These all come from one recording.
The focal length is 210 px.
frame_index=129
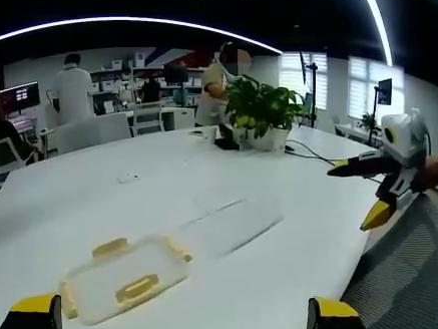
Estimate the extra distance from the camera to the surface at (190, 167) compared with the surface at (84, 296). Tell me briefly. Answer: About 48.0 cm further away.
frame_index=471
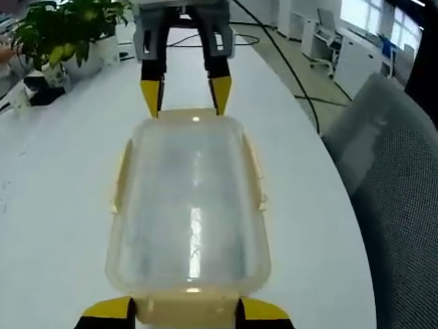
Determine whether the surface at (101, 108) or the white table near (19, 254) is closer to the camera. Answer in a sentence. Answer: The white table near (19, 254) sits closer.
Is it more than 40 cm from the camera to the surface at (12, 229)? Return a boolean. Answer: False
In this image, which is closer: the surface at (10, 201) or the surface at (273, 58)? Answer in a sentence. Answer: The nearer one is the surface at (10, 201).
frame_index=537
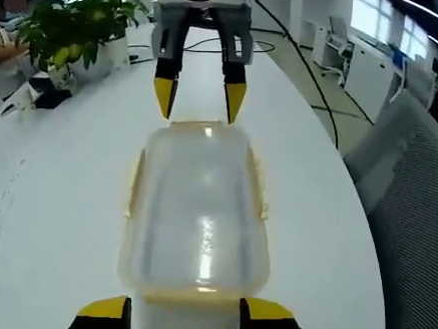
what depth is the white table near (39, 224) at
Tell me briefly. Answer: About 20.7 cm.
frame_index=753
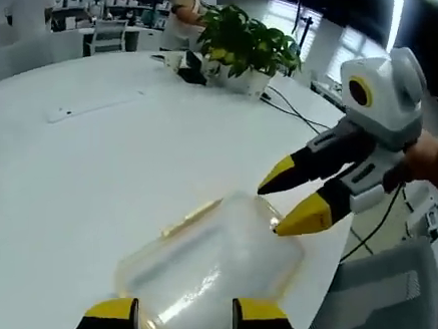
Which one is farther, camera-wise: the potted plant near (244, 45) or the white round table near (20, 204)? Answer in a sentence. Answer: It would be the potted plant.
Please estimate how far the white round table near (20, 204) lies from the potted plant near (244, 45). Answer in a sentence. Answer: It's about 72.6 cm.
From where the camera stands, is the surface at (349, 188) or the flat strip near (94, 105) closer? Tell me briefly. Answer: the surface at (349, 188)
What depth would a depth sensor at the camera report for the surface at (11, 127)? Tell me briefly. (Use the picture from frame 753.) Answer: About 29.4 cm.
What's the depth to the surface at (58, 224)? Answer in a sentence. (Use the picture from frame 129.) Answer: The camera is 34.3 cm from the surface at (58, 224).
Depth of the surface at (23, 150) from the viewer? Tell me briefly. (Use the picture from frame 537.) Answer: Approximately 32.2 cm.
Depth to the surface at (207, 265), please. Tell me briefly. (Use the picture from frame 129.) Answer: Looks like 29.0 cm.
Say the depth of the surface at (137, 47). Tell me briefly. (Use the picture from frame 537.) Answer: Maybe 76.4 cm.
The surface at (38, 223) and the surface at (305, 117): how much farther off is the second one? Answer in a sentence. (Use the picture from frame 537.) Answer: The surface at (305, 117) is 18.7 cm farther back.
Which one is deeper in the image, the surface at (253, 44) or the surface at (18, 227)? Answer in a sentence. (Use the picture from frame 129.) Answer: The surface at (253, 44) is deeper.
